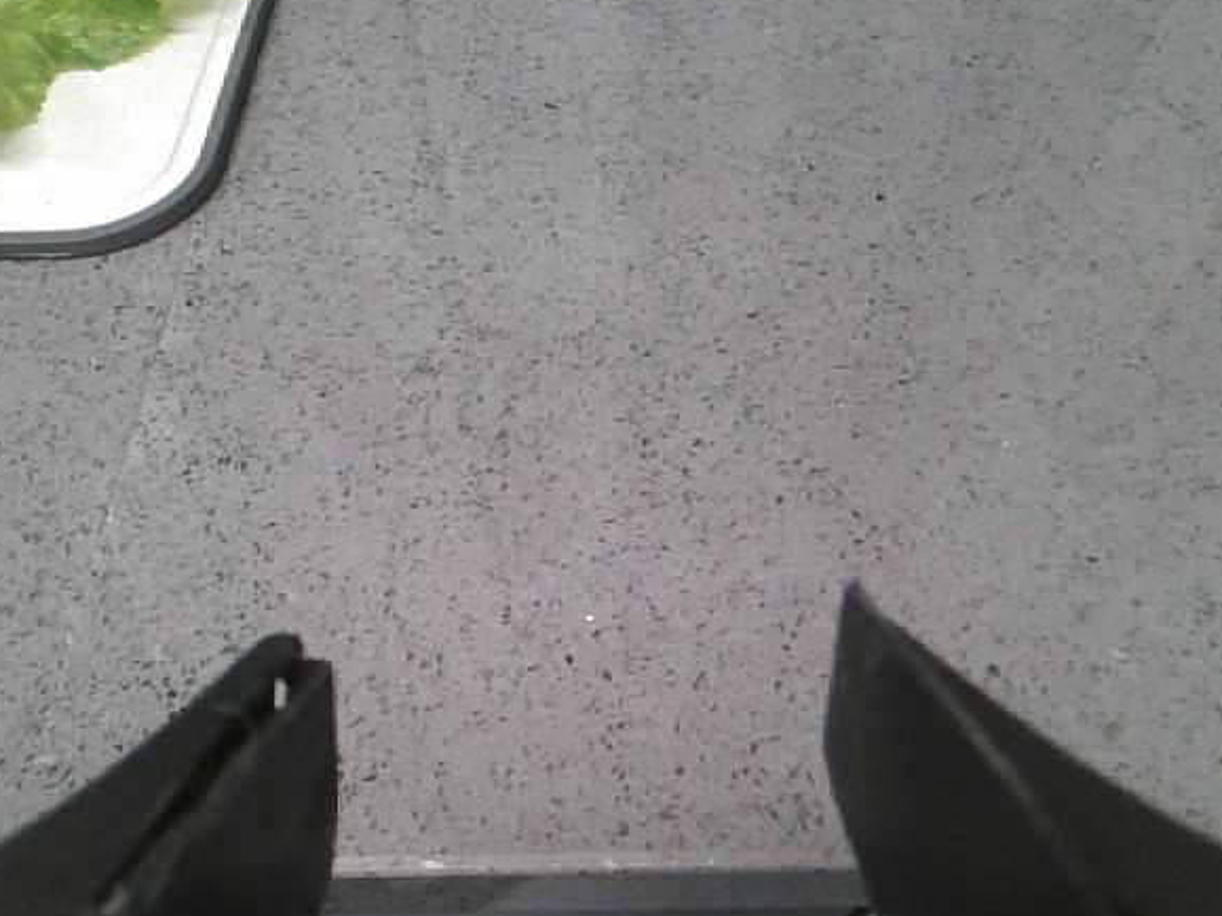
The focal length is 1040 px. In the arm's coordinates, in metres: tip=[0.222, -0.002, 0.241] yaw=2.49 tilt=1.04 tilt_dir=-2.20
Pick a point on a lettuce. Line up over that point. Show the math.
Lettuce: at (62, 3)
Going straight down, the gripper lands: below the image
Offset right in the image ≈ -0.198 m
Offset up in the image ≈ 0.337 m
Image right, in the arm's axes = (cos(yaw), sin(yaw)) = (cos(2.49), sin(2.49)) = (-0.795, 0.606)
Image up, in the arm's axes = (-sin(yaw), cos(yaw)) = (-0.606, -0.795)
Move = offset right × image right + offset up × image up = -0.198 × (-0.795, 0.606) + 0.337 × (-0.606, -0.795) = (-0.047, -0.388) m
Goal = tip + move = (0.222, -0.002) + (-0.047, -0.388) = (0.175, -0.390) m
Length of the move = √((-0.047)² + (-0.388)²) = 0.391 m
Already lined up (within 0.02 m)? 0.391 ≥ 0.02, so no
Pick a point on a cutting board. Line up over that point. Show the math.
Cutting board: at (123, 150)
Going straight down, the gripper lands: below the image
Offset right in the image ≈ -0.162 m
Offset up in the image ≈ 0.262 m
Image right, in the arm's axes = (cos(yaw), sin(yaw)) = (cos(2.49), sin(2.49)) = (-0.795, 0.606)
Image up, in the arm's axes = (-sin(yaw), cos(yaw)) = (-0.606, -0.795)
Move = offset right × image right + offset up × image up = -0.162 × (-0.795, 0.606) + 0.262 × (-0.606, -0.795) = (-0.030, -0.306) m
Goal = tip + move = (0.222, -0.002) + (-0.030, -0.306) = (0.192, -0.308) m
Length of the move = √((-0.030)² + (-0.306)²) = 0.307 m
Already lined up (within 0.02 m)? 0.307 ≥ 0.02, so no
